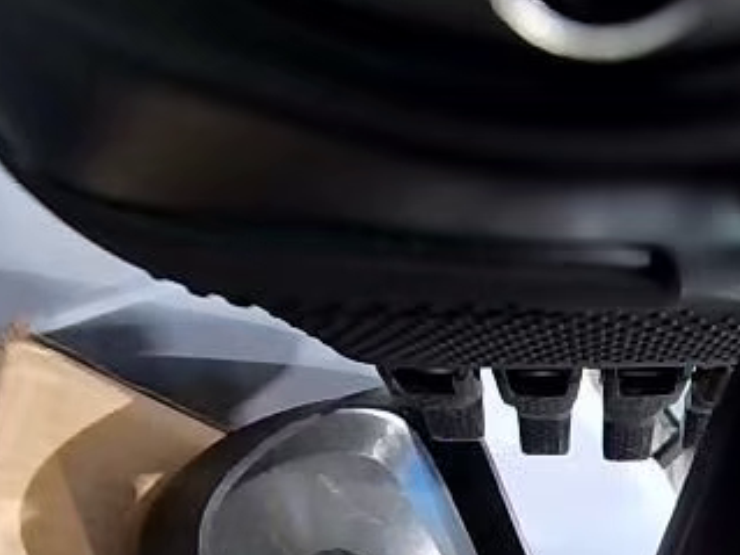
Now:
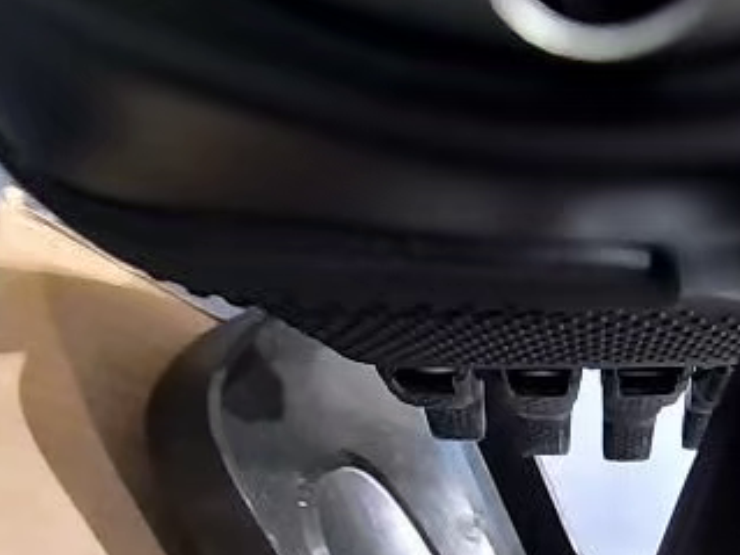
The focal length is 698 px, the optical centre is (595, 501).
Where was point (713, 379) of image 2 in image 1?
on the gripper
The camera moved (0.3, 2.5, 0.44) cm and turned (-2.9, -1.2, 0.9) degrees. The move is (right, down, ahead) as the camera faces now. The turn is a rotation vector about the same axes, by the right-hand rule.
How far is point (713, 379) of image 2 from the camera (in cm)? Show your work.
Same point in image 1: it moves with the camera, so can't triangulate
Depth: about 12.6 cm
